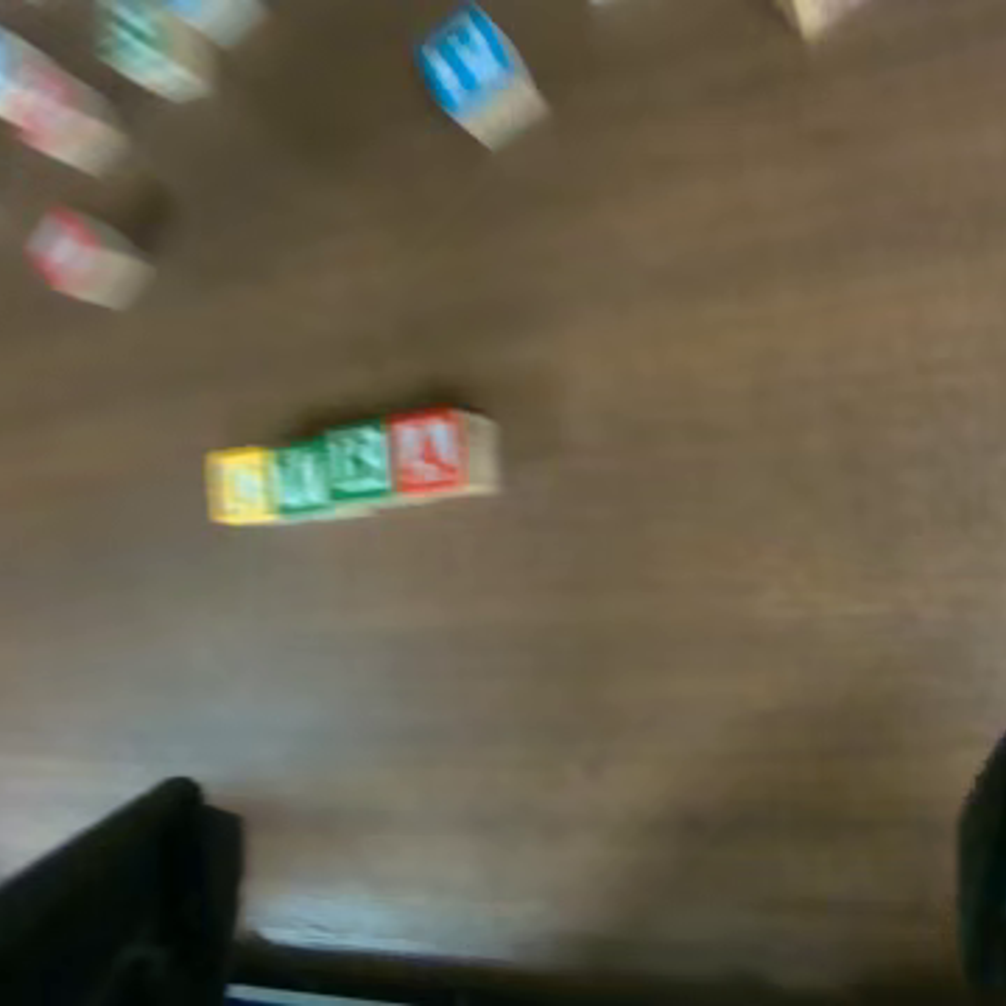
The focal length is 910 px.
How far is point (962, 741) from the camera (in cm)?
30.1
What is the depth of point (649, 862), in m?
0.342
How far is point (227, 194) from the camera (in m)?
0.428
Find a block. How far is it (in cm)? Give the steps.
Pixel: (482, 85)
Endpoints: (443, 106), (516, 54)
Size in pixels = sqrt((516 - 443)**2 + (106 - 54)**2) = 90 px
True size ~ 3.4 cm
Distance = focal length * true size / size in pixels = 910 * 3.4 / 90 = 34.4 cm
